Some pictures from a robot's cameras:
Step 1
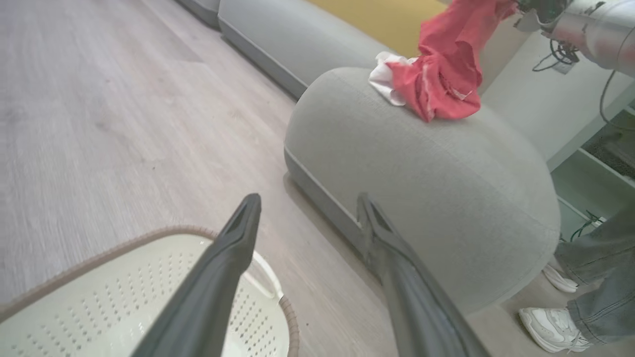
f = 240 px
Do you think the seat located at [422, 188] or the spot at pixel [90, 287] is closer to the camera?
The spot at pixel [90, 287].
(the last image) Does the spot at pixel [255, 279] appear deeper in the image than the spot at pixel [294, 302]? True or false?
False.
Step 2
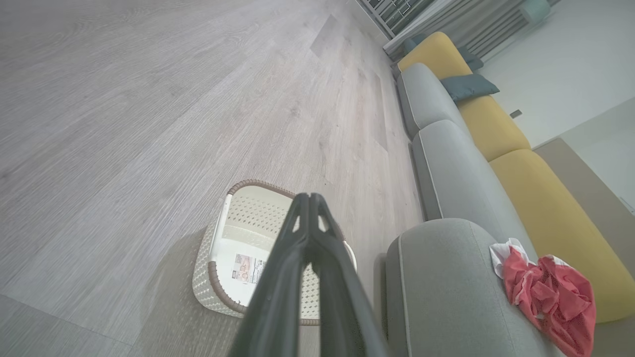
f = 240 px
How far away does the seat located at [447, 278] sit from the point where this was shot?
About 626 mm.
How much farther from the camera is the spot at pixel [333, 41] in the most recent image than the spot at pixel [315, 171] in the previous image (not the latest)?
1409 mm.
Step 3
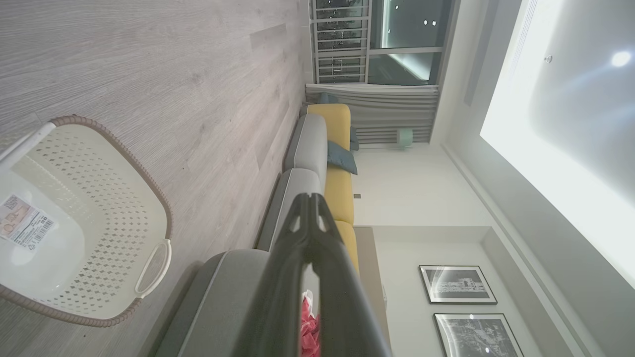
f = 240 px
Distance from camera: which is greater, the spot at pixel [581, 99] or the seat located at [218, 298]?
The spot at pixel [581, 99].
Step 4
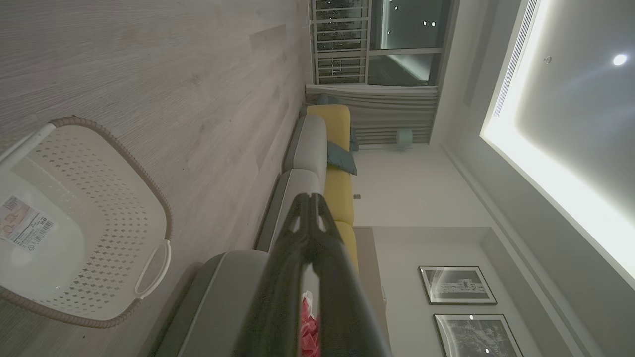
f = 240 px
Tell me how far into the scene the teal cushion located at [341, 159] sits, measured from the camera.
About 3209 mm.
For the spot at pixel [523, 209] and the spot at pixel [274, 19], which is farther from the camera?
The spot at pixel [523, 209].
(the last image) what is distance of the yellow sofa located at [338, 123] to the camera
About 3347 mm.
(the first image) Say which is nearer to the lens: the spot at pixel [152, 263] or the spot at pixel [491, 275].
The spot at pixel [152, 263].
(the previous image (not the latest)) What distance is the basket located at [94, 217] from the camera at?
About 467 mm.
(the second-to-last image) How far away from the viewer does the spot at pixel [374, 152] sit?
About 4390 mm.
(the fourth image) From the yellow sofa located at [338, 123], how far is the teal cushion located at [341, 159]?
About 525 mm.
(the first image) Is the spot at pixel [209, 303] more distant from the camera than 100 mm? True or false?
False.
